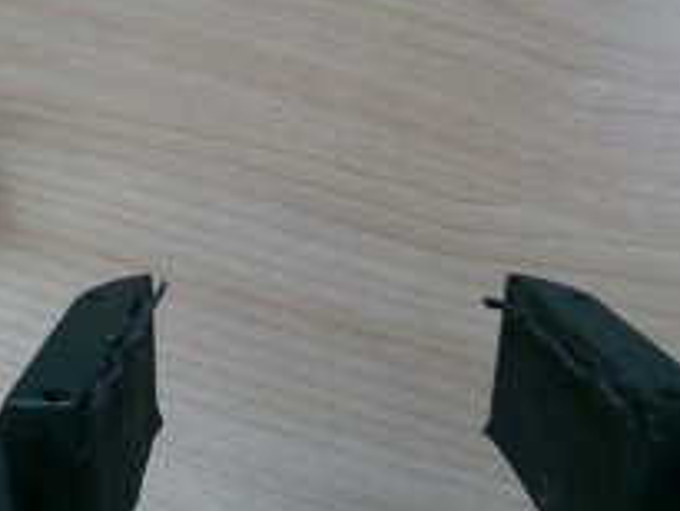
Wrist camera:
Q: Can you tell how far point (x=14, y=223) is from the camera?
A: Around 17.7 centimetres.
Q: From this vantage point, how far off is point (x=568, y=117)?
A: Around 22.0 centimetres.
Q: Between point (x=605, y=101) and point (x=346, y=506), which is further from where the shot was taken?
A: Point (x=605, y=101).
Q: How far does point (x=253, y=18) lie from the point of view of this shot?
A: Around 23.7 centimetres.
Q: Is point (x=403, y=489) less than 8 centimetres out from the lens?
A: No.
Q: Give me the range from the camera to point (x=124, y=197).
A: Around 18.6 centimetres.
Q: What's the straight distance from point (x=124, y=197) over to point (x=605, y=101)?
A: Around 14.4 centimetres.
